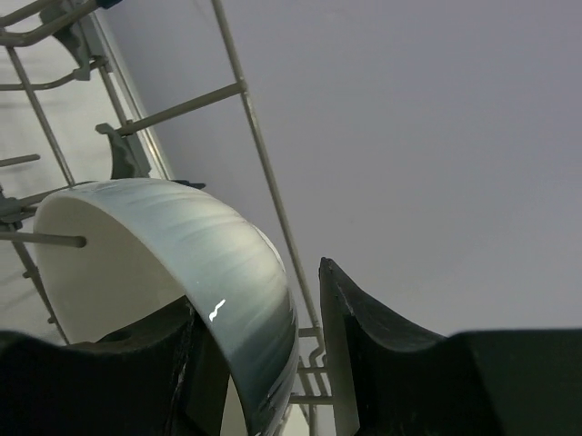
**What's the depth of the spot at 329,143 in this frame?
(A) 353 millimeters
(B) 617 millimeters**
A

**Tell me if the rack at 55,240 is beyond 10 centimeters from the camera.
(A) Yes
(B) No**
A

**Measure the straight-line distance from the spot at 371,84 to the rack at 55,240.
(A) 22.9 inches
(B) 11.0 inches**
B

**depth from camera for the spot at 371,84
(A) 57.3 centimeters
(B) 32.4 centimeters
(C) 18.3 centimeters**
B

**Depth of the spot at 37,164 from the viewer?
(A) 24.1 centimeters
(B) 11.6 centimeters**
A

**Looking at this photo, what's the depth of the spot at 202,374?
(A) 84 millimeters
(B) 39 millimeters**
A

